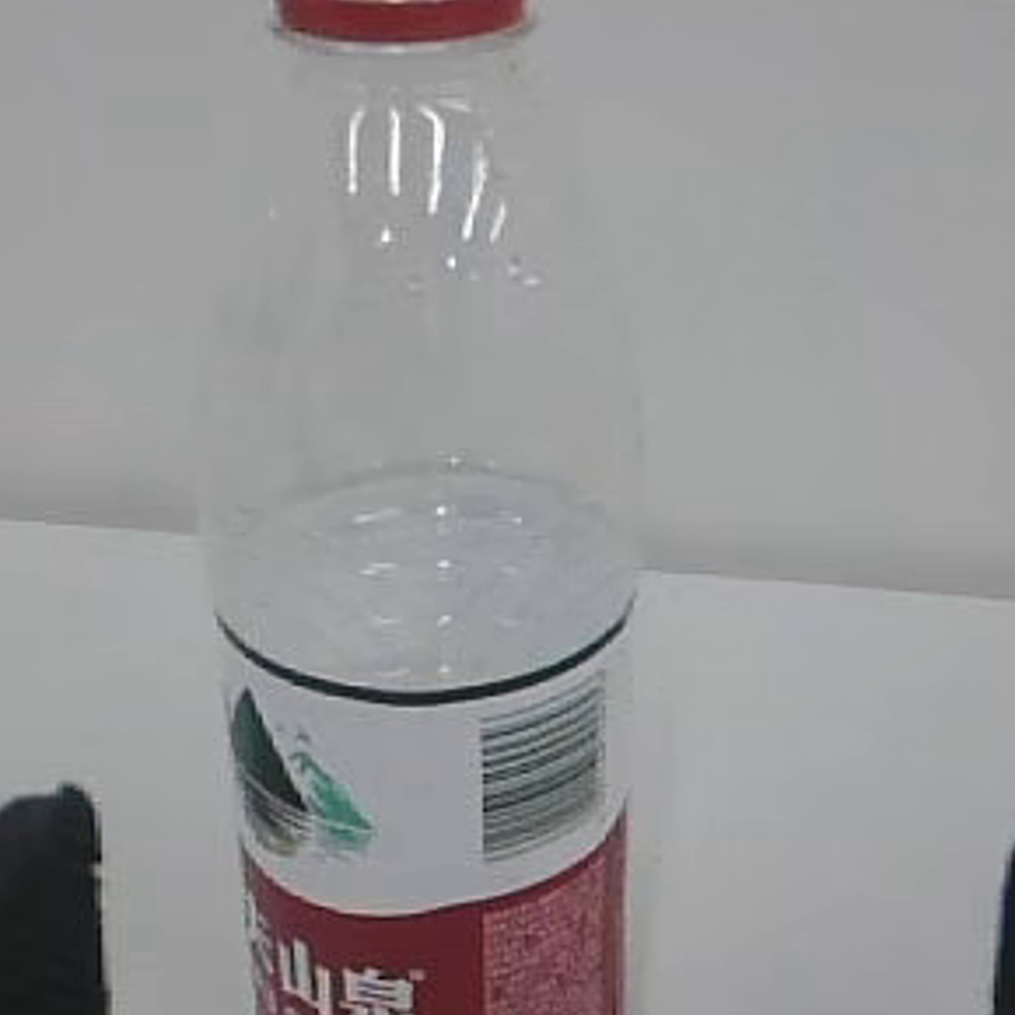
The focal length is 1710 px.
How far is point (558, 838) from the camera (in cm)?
24.7
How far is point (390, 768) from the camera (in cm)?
23.3
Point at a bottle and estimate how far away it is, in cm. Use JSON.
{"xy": [421, 428], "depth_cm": 21.9}
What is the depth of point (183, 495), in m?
0.535
